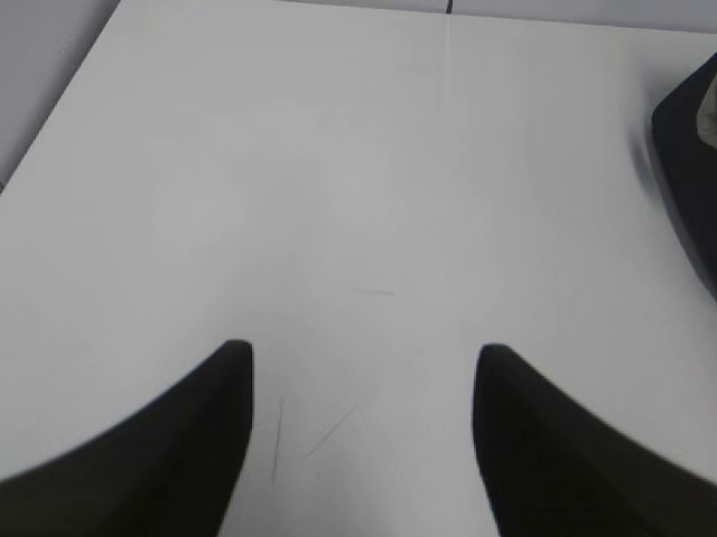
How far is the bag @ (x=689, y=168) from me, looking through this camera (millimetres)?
383

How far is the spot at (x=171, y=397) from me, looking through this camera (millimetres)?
89

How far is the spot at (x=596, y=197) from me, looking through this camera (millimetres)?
402

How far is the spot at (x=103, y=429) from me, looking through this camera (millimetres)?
297

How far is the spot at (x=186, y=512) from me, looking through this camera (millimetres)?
78

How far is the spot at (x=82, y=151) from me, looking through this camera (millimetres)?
423

